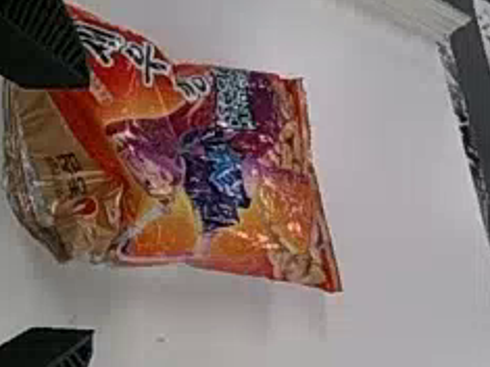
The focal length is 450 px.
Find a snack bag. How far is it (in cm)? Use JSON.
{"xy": [159, 167], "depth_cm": 24.2}
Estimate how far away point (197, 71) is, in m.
0.293
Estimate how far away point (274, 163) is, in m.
0.297
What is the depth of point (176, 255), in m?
0.250
